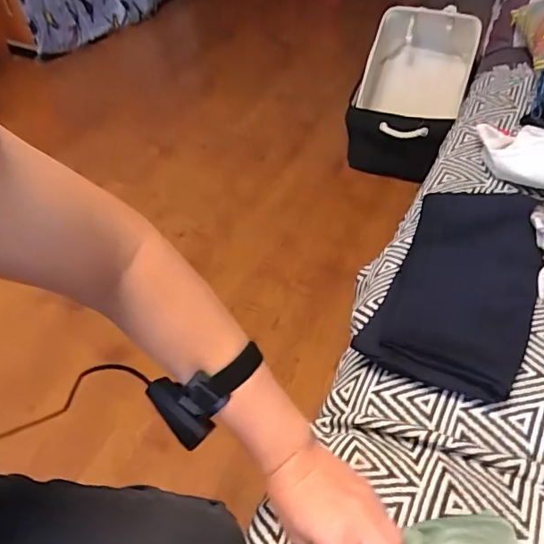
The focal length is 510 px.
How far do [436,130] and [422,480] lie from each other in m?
1.11

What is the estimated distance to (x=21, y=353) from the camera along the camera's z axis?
1.18 meters

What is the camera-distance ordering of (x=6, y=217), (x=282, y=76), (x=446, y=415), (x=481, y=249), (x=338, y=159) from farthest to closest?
1. (x=282, y=76)
2. (x=338, y=159)
3. (x=481, y=249)
4. (x=446, y=415)
5. (x=6, y=217)

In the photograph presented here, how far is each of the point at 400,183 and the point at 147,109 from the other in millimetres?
1295

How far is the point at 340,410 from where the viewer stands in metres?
0.65

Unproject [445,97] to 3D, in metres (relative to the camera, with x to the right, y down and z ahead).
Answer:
(0.594, -0.585, 1.731)

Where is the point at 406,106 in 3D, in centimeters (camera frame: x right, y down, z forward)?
(48.3, -57.6, 180.7)

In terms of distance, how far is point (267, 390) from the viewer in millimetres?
436

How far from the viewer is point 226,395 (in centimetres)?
42.4

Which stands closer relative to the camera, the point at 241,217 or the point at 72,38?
the point at 241,217

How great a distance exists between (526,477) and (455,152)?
25.44 inches

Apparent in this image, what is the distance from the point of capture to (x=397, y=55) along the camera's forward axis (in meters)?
1.63

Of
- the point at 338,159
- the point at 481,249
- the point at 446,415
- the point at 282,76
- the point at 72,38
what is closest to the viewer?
the point at 446,415

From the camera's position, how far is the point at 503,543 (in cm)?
41.9

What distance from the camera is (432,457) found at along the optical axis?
56.2 centimetres

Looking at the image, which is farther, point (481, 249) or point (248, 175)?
point (248, 175)

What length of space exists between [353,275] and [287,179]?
45.3 centimetres

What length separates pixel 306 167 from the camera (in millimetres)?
1603

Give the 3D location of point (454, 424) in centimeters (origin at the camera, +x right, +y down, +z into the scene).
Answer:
(22.2, 18.5, 58.4)

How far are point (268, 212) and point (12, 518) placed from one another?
128.4 cm

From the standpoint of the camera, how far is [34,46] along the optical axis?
2.24m

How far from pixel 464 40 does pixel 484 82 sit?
0.43 meters

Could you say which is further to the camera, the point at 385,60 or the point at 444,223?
the point at 385,60
